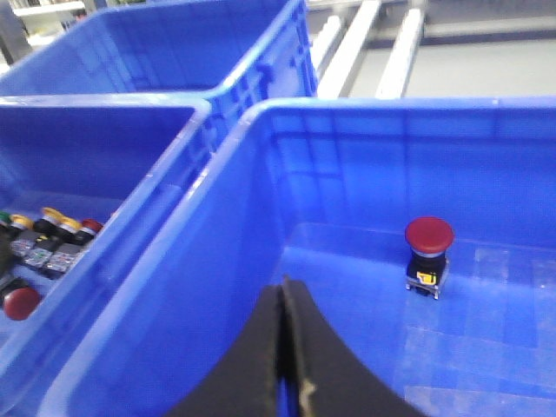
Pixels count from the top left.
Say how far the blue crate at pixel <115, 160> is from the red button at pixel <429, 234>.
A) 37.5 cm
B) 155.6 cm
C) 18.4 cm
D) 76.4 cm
A
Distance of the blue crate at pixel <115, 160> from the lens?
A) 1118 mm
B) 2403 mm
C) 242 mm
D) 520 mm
D
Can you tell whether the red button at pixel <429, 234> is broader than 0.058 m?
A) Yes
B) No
B
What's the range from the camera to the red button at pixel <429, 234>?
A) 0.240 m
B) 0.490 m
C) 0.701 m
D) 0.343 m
D
